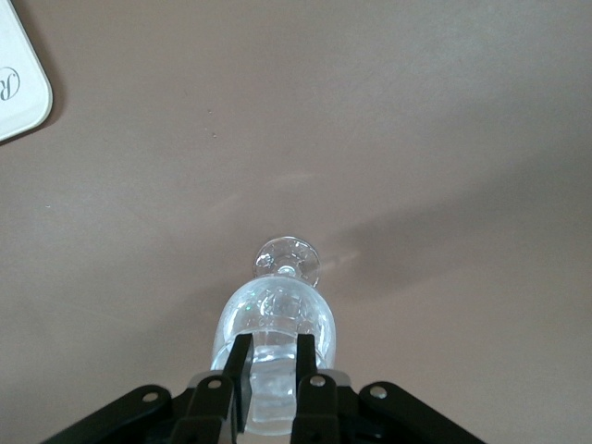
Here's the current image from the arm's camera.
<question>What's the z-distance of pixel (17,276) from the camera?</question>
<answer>about 39 centimeters</answer>
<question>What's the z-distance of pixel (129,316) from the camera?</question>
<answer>about 40 centimeters</answer>
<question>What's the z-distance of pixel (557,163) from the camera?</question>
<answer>about 35 centimeters</answer>
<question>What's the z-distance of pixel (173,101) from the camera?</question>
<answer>about 35 centimeters</answer>
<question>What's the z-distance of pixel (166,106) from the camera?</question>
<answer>about 35 centimeters</answer>
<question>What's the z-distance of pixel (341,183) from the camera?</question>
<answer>about 36 centimeters</answer>
